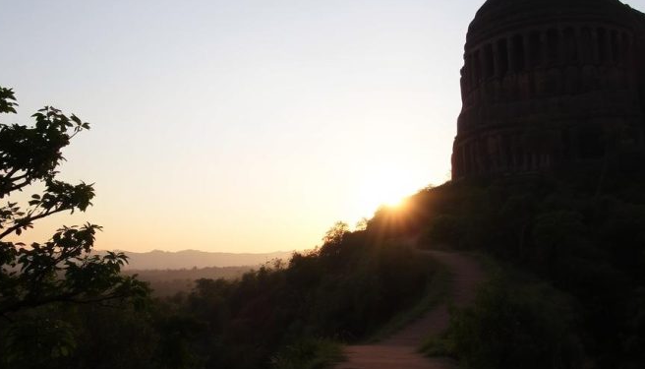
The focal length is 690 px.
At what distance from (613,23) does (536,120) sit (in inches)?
322

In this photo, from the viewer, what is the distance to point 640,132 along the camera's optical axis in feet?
125

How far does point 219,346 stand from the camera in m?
24.7

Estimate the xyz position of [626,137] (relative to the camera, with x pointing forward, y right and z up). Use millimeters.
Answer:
(35956, 16315, 2532)

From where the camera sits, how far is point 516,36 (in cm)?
4038

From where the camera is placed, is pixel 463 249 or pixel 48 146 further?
pixel 463 249

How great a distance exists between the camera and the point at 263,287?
3172 cm

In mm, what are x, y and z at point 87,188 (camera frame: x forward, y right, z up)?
(6258, -2078, -36)

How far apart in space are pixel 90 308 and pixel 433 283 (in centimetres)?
966

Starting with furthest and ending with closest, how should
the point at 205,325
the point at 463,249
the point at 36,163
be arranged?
the point at 463,249 → the point at 205,325 → the point at 36,163

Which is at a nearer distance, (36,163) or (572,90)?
(36,163)

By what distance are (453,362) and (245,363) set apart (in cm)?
1235

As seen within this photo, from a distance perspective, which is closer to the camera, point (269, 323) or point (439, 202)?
point (269, 323)

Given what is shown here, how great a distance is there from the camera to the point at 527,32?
39783 mm

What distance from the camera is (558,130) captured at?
36.9 m

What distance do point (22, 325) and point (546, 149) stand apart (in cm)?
3411

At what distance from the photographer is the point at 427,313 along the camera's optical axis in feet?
57.4

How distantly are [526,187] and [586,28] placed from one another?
13.0 meters

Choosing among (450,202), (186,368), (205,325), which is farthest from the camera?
(450,202)

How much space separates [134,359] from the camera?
15.6 m

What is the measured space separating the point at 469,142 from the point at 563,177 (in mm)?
8538

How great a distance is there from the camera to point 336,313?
2053 cm

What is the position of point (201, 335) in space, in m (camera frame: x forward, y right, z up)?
(25.07, -4.36, -5.43)
